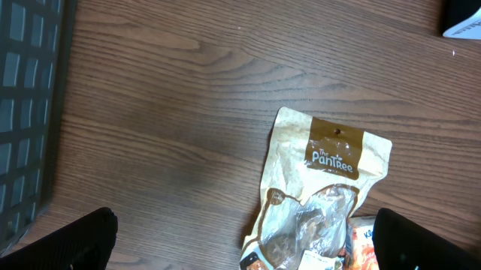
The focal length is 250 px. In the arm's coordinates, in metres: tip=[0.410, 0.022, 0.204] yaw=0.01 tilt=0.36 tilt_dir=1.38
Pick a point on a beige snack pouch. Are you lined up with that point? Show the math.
Beige snack pouch: at (328, 160)
Where the gripper would land: (228, 145)
Gap right in the image ≈ 0.116 m
Gap up in the image ≈ -0.013 m
Image right, in the arm's axes = (cos(yaw), sin(yaw)) = (cos(0.01), sin(0.01)) = (1.000, 0.010)
Image up, in the arm's axes = (-sin(yaw), cos(yaw)) = (-0.010, 1.000)
Move = gap right · image right + gap up · image up = 0.116 · (1.000, 0.010) + (-0.013) · (-0.010, 1.000) = (0.116, -0.012) m
Goal = tip + move = (0.410, 0.022) + (0.116, -0.012) = (0.526, 0.010) m
Distance to move = √(0.116² + (-0.012)²) = 0.117 m
Lined up (within 0.02 m)? 0.117 ≥ 0.02, so no
